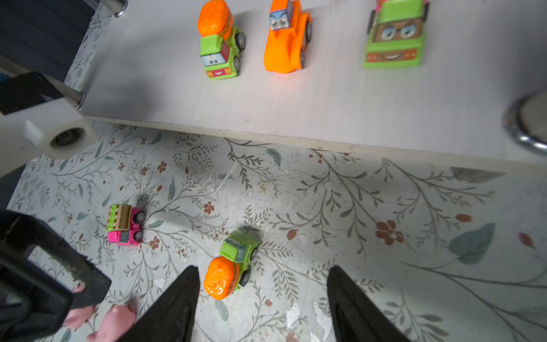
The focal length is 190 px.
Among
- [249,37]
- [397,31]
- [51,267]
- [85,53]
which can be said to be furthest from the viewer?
[85,53]

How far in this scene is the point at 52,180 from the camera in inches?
15.26

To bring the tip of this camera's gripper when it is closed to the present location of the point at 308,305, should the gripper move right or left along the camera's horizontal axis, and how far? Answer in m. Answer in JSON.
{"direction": "right", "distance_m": 0.039}

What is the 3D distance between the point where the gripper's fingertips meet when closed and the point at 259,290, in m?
0.104

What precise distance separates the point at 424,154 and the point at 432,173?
0.222 ft

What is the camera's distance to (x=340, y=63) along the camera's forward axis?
0.449ft

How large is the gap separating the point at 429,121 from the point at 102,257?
39.2 centimetres

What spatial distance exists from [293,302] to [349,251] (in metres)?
0.064

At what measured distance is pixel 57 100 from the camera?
0.429ft

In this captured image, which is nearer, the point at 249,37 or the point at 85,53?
the point at 249,37

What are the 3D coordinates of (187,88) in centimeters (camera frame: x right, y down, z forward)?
(-7.8, -7.5, 19.6)

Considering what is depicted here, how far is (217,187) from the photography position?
0.753 ft

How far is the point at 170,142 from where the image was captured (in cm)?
28.2

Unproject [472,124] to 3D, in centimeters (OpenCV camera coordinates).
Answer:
(10.8, -2.1, 9.9)

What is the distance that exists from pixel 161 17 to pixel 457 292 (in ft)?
1.301

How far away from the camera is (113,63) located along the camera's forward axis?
27.5cm

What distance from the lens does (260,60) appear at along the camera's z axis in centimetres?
16.7

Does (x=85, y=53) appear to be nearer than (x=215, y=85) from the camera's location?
No

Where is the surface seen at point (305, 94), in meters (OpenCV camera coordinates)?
(0.030, -0.050, 0.141)

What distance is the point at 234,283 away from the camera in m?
0.165

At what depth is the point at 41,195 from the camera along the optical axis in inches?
15.35

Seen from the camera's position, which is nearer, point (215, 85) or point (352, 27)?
point (352, 27)

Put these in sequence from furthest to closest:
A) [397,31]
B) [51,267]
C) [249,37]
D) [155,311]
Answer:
[51,267] > [249,37] > [397,31] > [155,311]

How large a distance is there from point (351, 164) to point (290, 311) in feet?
0.438

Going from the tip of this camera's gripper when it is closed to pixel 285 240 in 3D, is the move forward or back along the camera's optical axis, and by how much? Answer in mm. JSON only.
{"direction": "forward", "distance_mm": 89}

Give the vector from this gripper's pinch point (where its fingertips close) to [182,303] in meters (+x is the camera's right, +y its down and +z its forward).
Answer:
(-0.031, 0.000, -0.018)
